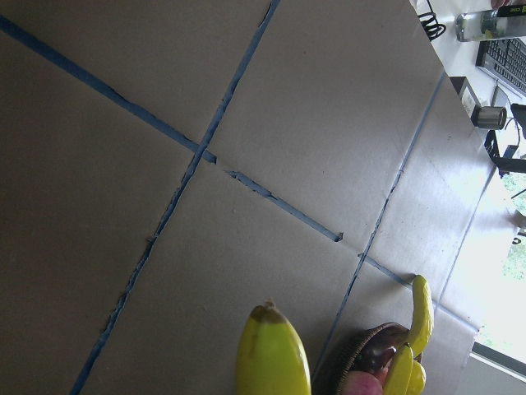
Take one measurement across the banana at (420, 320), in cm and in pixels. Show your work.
True size ≈ 16.2 cm
Edges: (417, 355), (425, 279)
Apparent size = √((425 − 417)² + (355 − 279)²) = 76 px
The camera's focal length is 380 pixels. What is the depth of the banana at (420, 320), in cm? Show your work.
Depth = focal length × true size ÷ apparent size = 380 × 16.2 ÷ 76 = 81.0 cm
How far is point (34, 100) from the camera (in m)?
0.313
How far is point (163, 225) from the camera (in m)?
0.412
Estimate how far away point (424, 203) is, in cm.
79.7
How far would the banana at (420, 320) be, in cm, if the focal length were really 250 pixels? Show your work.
Depth = focal length × true size ÷ apparent size = 250 × 16.2 ÷ 76 = 53.3 cm
